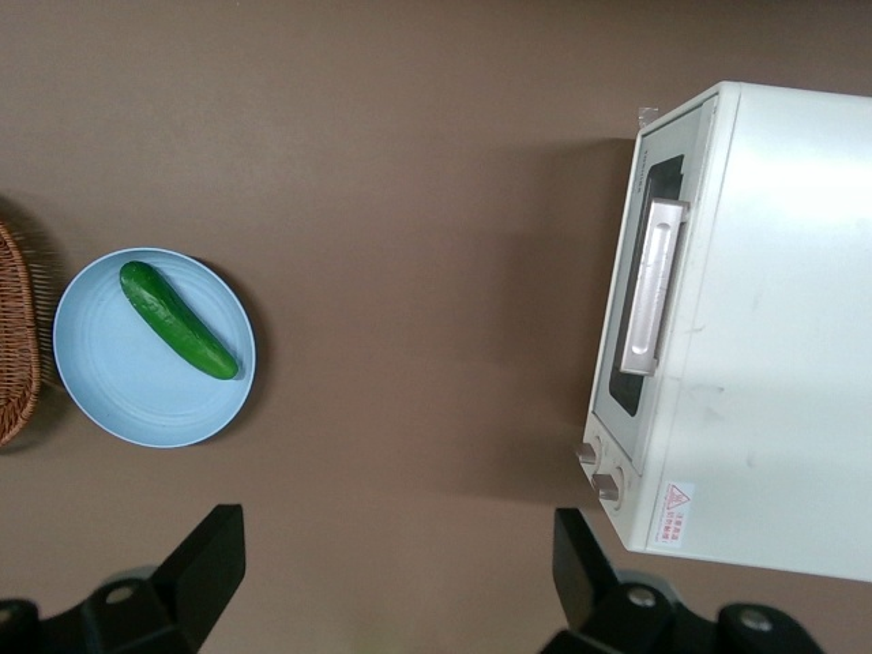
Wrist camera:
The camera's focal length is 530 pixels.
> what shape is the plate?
round, like a circle
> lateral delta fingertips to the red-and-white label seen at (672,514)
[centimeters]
18.8 cm right
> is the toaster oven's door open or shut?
the toaster oven's door is shut.
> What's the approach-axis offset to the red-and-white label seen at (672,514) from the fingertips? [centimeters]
approx. 23.9 cm
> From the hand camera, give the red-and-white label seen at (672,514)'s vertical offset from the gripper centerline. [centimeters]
12.3 cm down
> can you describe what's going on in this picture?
a brown surface is seen from above, with a light blue plate holding a green cucumber on the left and part of a brown woven basket at the left edge. a white toaster oven with a silver handle sits on the right. two black gripper fingers poke in from the bottom, and they aren't holding anything.
